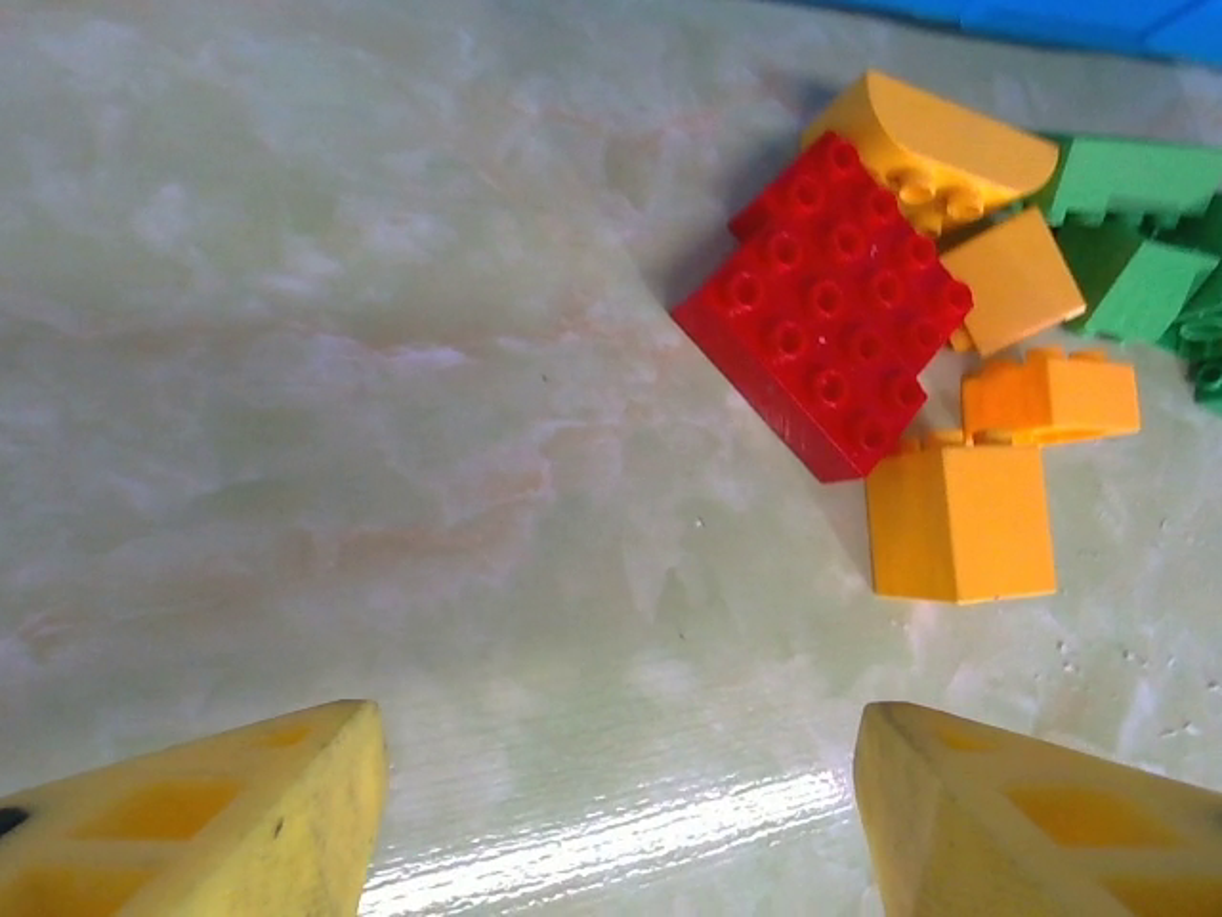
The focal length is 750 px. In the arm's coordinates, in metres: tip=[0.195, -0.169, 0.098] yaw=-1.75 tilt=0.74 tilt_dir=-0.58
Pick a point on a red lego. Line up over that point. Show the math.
Red lego: pixel (831, 316)
Where the gripper would land: (497, 638)
Error right in the picture: about 0.076 m
Error up in the picture: about 0.079 m
Picture right, in the arm's axes = (cos(yaw), sin(yaw)) = (cos(-1.75), sin(-1.75)) = (-0.178, -0.984)
Picture up, in the arm's axes = (-sin(yaw), cos(yaw)) = (0.984, -0.178)
Move = error right * picture right + error up * picture up = 0.076 * (-0.178, -0.984) + 0.079 * (0.984, -0.178) = (0.064, -0.089) m
Goal = tip + move = (0.195, -0.169) + (0.064, -0.089) = (0.259, -0.258) m
Distance to move = sqrt(0.064^2 + (-0.089)^2) = 0.110 m
Lined up before moving (within 0.02 m)? 0.110 >= 0.02, so no
